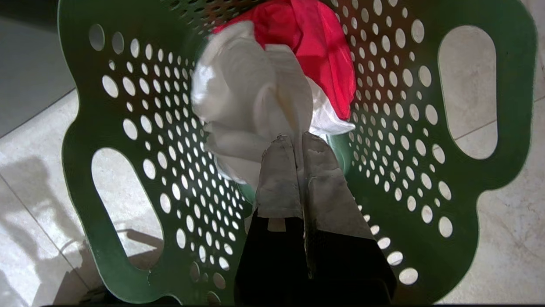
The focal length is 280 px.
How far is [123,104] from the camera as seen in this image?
266mm

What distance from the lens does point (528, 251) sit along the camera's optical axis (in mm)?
601

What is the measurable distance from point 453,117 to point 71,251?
834mm

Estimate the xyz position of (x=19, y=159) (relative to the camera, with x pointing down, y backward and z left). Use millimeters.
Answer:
(11, -549, 497)

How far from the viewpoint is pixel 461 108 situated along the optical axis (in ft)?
1.78

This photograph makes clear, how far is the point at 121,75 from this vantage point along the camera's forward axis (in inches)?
10.63

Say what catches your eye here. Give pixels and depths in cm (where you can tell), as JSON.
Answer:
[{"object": "red-pink garment", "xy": [316, 43], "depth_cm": 40.8}, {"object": "white garment", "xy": [246, 95]}, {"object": "green laundry basket", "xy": [123, 179], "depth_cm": 56.9}]

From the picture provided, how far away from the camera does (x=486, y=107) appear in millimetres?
538

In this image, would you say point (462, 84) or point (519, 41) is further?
point (462, 84)

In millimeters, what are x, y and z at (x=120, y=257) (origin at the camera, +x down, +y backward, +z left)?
(78, -210, 114)

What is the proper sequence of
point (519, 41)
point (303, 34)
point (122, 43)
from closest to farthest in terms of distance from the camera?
point (519, 41), point (122, 43), point (303, 34)

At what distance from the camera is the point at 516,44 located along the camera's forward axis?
0.16m

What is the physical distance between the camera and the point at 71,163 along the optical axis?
194mm

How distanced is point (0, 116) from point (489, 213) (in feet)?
3.02

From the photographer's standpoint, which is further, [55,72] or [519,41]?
[55,72]

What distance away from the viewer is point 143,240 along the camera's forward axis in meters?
0.60

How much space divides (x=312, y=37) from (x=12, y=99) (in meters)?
0.46
